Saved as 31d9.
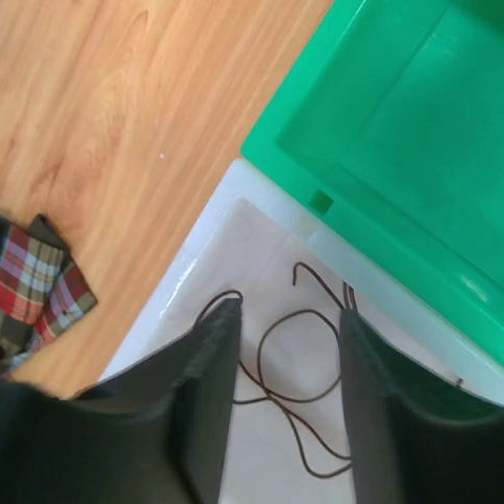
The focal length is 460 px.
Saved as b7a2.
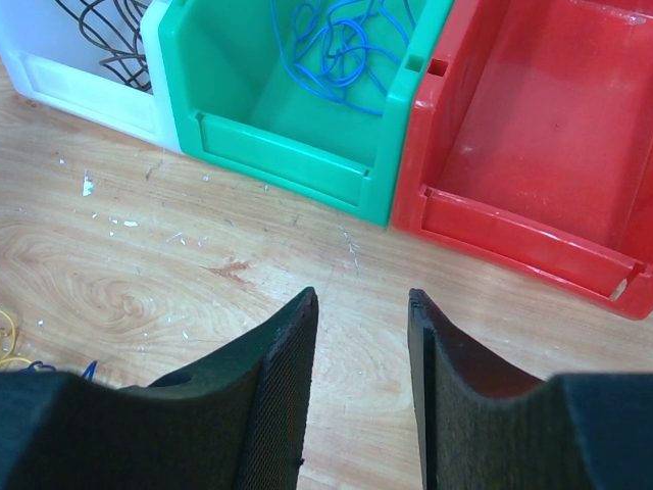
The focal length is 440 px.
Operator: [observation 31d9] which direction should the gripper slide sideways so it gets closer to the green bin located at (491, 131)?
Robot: Right
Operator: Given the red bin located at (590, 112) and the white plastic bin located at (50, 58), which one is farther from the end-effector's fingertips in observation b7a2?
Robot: The white plastic bin
